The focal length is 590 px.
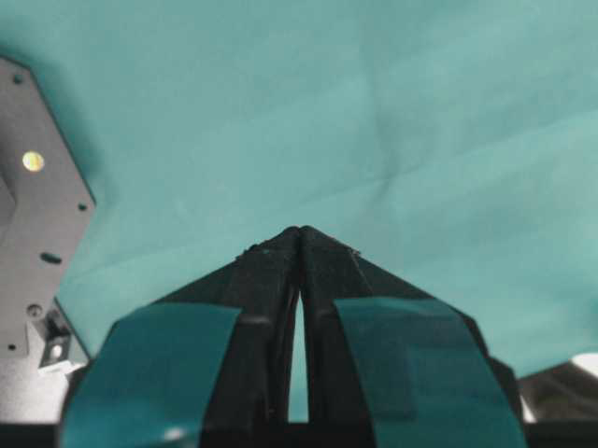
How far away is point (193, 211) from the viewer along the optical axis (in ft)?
1.302

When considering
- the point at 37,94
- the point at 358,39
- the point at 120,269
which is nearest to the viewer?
the point at 120,269

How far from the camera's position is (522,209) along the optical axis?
44.9cm

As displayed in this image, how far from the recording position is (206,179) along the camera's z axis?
388mm

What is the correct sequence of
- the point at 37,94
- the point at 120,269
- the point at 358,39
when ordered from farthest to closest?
the point at 358,39
the point at 37,94
the point at 120,269

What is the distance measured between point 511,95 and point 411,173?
0.085 m

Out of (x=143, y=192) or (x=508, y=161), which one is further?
(x=508, y=161)

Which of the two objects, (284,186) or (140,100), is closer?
(140,100)

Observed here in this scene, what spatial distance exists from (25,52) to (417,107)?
241mm

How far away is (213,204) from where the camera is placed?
1.304 feet

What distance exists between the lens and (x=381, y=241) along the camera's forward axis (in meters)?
0.437

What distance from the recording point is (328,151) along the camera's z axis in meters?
0.396

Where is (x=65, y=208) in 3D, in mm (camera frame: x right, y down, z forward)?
(-135, -7, 360)

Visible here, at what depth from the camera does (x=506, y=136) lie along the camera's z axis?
41.8cm

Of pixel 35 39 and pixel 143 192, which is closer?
pixel 35 39

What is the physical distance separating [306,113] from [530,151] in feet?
0.560

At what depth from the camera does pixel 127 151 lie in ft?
1.211

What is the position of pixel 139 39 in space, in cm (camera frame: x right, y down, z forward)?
(-8.6, -10.4, 34.1)

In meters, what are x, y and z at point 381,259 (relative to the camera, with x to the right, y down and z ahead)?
(0.069, 0.030, 0.444)

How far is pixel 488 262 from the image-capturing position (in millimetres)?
128

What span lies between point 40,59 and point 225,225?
153 millimetres

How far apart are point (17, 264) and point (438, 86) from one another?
291 mm
